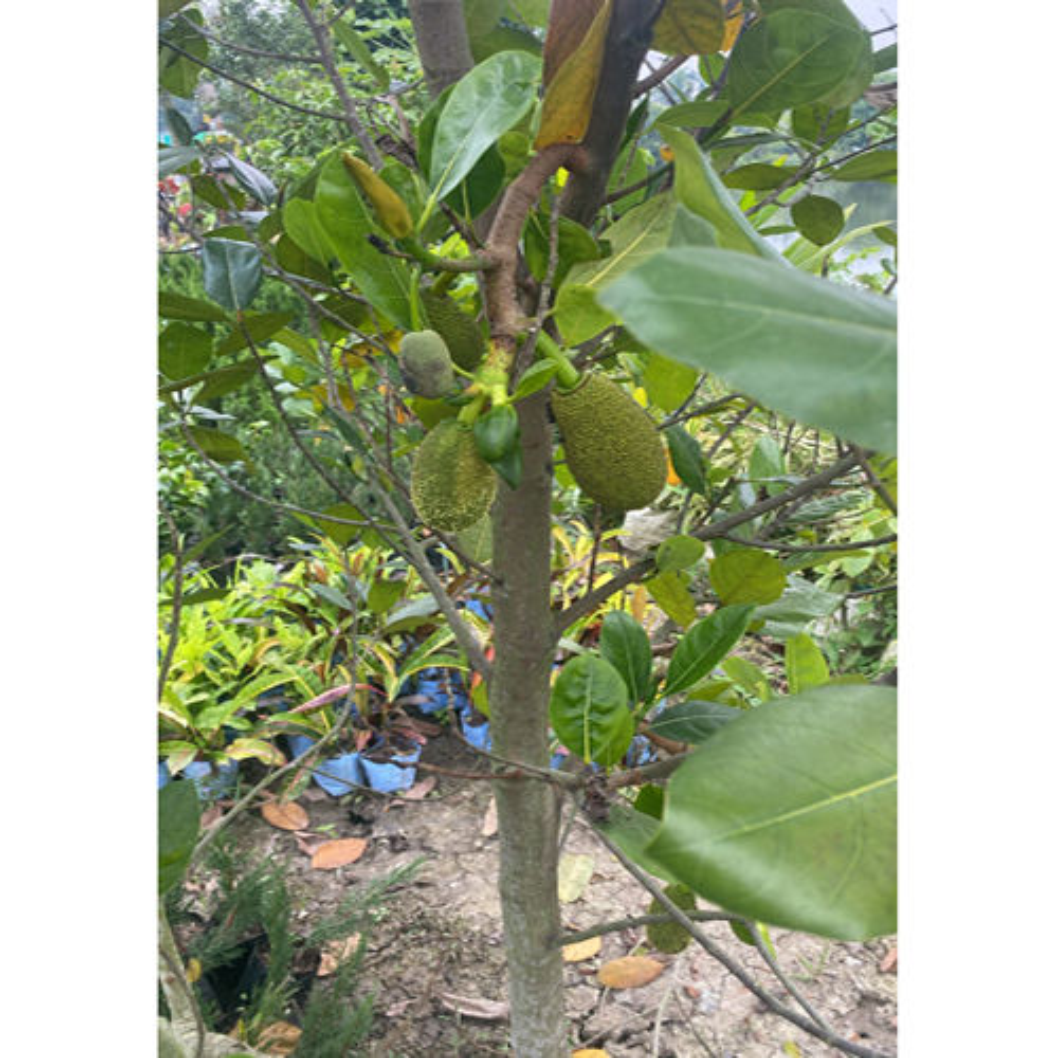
Along the camera's viewing axis, the dry brown leaf at <477, 1008> is ninety-two inches out.
Given the large glossy leaf at <771, 337> and the point at <394, 301>, the farther one from the lens is the point at <394, 301>.
Of the point at <788, 375> and the point at <803, 49>, the lower depth value goes to the point at <788, 375>.
In this image, the depth of the point at <718, 324> is roughly twenty-eight inches.
